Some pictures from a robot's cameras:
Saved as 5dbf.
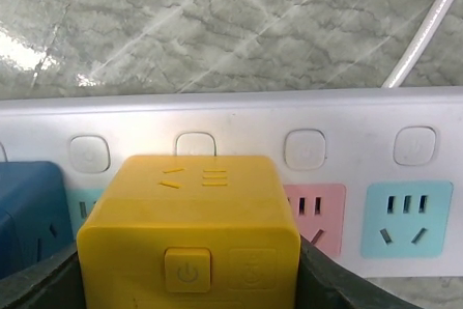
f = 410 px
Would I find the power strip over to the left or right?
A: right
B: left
A: right
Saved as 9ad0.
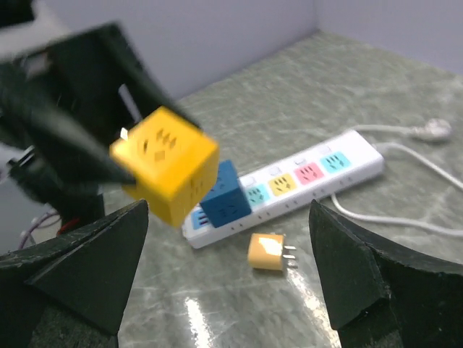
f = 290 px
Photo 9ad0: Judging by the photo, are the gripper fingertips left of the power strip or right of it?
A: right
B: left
B: left
